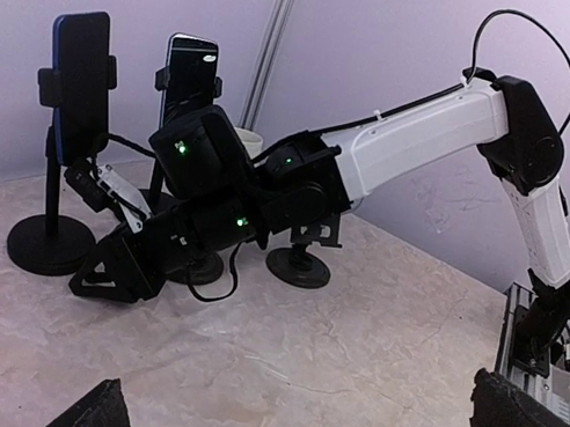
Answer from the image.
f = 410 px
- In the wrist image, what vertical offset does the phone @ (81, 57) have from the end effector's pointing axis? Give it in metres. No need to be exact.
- 0.06 m up
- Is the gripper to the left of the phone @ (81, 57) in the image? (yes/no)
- No
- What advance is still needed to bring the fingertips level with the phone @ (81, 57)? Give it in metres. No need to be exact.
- 0.28 m
